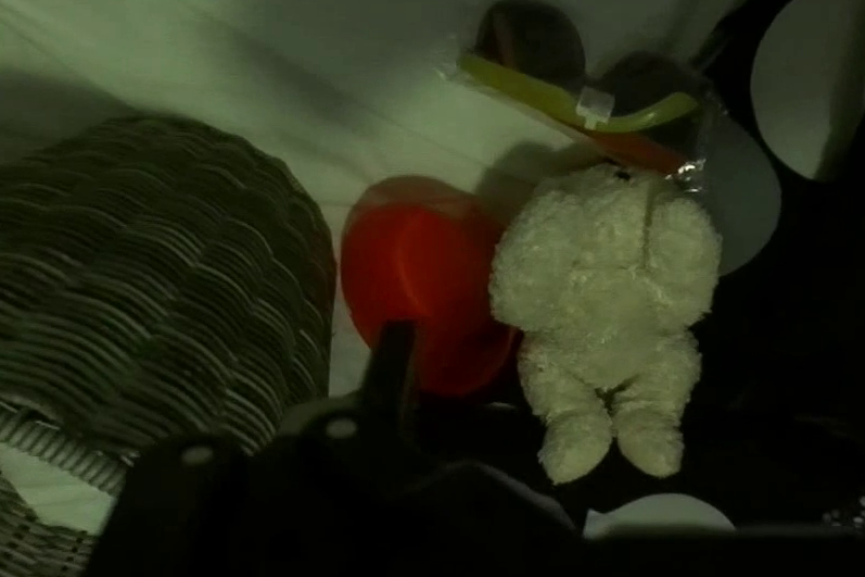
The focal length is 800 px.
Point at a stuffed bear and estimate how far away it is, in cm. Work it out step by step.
Position in the image: (610, 300)
Edge pixels: (564, 483), (625, 168)
Size in the image = sqrt((625 - 564)^2 + (483 - 168)^2) = 321 px
Physical size ≈ 17.7 cm
Depth = focal length * physical size / size in the image = 800 * 17.7 / 321 = 44.1 cm
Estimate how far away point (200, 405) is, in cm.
27.3
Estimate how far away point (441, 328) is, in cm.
50.4
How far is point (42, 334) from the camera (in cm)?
25.4
